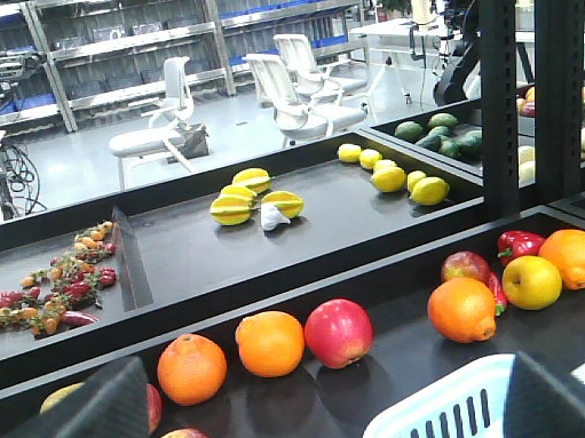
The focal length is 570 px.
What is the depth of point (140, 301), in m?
1.018
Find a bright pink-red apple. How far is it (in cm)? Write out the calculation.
Location: (338, 328)
Opposite edges: (309, 347), (368, 317)
Span in pixels = √((368 − 309)² + (347 − 317)²) = 66 px
Real span ≈ 9.0 cm
Distance from the camera = focal length × real span / span in pixels = 570 × 9.0 / 66 = 77.7 cm
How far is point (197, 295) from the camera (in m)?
0.904
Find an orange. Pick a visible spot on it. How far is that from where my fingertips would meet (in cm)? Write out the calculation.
Where the fingertips would meet: at (331, 390), depth ≈ 12.0 cm
Orange: at (194, 365), depth ≈ 74.0 cm
Ahead = object depth − fingertip depth = 74.0 − 12.0 = 62.0 cm
Right of the fingertips ≈ -17.8 cm
Down from the fingertips ≈ 12.2 cm
Total distance = √(ahead² + right² + down²) = √(62.0² + (-17.8)² + 12.2²) = 65.6 cm
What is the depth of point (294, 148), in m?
1.609
